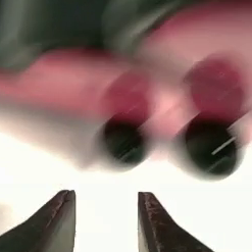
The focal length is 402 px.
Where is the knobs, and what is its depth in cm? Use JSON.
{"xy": [209, 150], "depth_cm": 17.2}
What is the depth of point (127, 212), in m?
0.27
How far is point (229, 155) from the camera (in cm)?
17.4
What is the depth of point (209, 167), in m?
0.18
